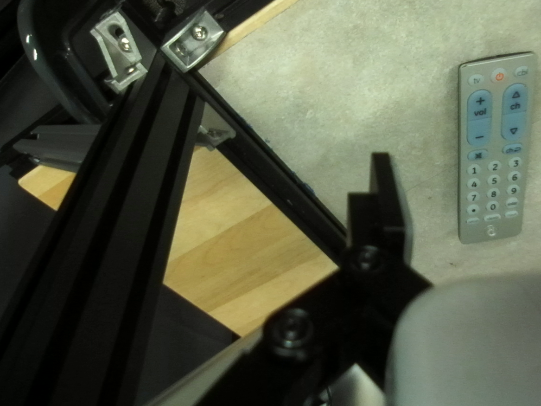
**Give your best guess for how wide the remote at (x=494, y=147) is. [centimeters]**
Approximately 4.8 cm

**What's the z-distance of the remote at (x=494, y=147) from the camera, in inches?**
Approximately 13.2 in

